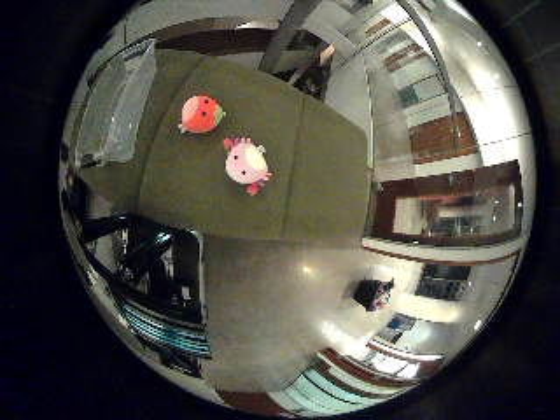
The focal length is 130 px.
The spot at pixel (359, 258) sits 140.1 centimetres from the camera.
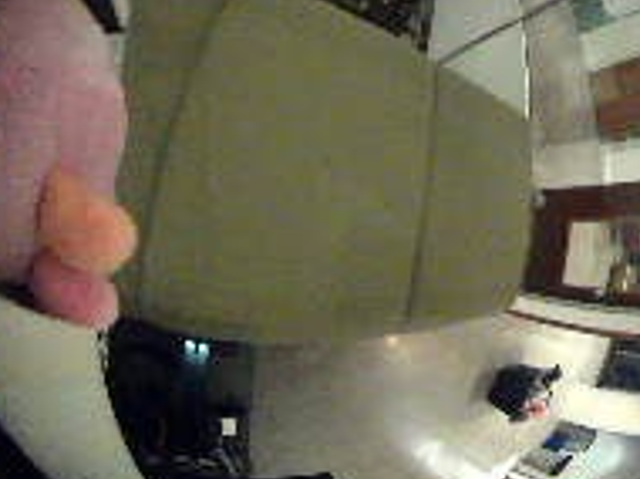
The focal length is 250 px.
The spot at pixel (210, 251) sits 45.0 centimetres from the camera.
